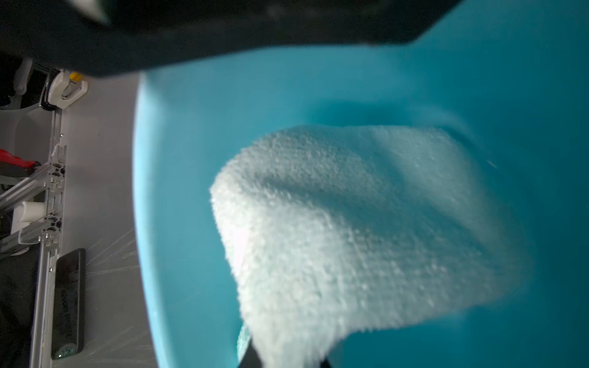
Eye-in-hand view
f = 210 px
(1) Range to the spot at pixel column 114, row 221?
Solution: 14.7 inches
(2) i need the depth for the spot at pixel column 42, row 289
Solution: 15.9 inches
(3) Check if the spot at pixel column 45, row 122 is closer to camera than the spot at pixel column 67, row 325. True or false?
Solution: false
(4) Give me the difference in range between the spot at pixel column 89, row 111 and the spot at pixel column 108, row 267, the first being farther.
Solution: 4.6 inches
(5) Compute the depth of the spot at pixel column 44, row 292 in camera coordinates.
Solution: 15.8 inches
(6) distance the spot at pixel column 114, row 221 and the spot at pixel column 44, row 292
Solution: 8.4 inches
(7) How much distance lies between the spot at pixel column 108, row 267 and the spot at pixel column 89, row 111, point to point?
Solution: 13.6 inches
